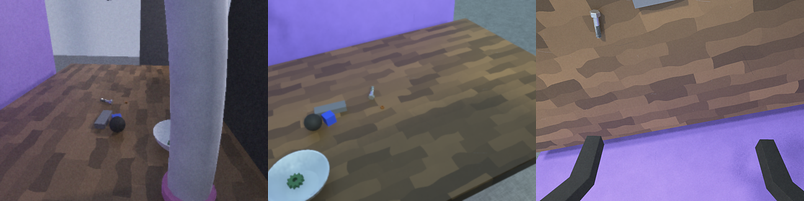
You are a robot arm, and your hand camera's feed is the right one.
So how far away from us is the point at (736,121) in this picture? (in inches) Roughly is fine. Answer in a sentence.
The camera is separated from the point at (736,121) by 27 in.
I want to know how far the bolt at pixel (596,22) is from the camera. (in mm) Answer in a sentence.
Relative to the camera, the bolt at pixel (596,22) sits at a depth of 390 mm.
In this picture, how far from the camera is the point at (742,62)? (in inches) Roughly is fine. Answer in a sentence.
The range from the camera to the point at (742,62) is 18 in.
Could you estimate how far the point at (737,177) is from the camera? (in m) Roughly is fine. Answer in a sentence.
In this image, the depth of the point at (737,177) is roughly 0.57 m.
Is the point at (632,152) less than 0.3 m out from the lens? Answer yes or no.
No
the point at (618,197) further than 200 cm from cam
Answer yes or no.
No
